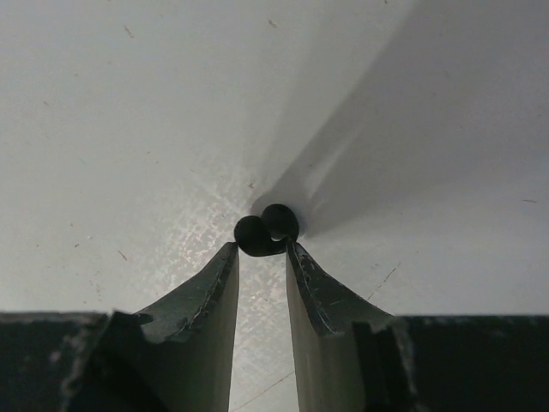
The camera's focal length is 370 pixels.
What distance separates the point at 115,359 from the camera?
3.6 centimetres.

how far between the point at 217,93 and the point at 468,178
8.8 centimetres.

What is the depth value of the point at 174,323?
6.9 centimetres.

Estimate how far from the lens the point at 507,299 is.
13.5 centimetres.

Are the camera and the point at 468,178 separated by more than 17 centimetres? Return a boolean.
False

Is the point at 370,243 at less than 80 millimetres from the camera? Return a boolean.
False

